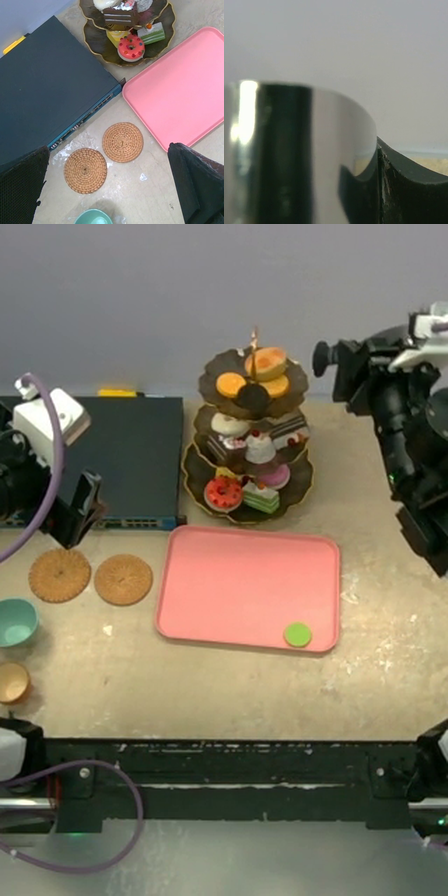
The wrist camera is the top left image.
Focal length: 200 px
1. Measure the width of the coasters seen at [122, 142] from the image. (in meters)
It measures about 0.100 m.
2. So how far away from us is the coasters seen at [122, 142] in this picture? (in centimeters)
The coasters seen at [122, 142] sits about 49.1 cm away.
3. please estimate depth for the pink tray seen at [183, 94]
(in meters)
About 0.502 m from the camera.
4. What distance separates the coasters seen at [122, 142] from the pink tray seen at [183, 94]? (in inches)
7.6 in or so.
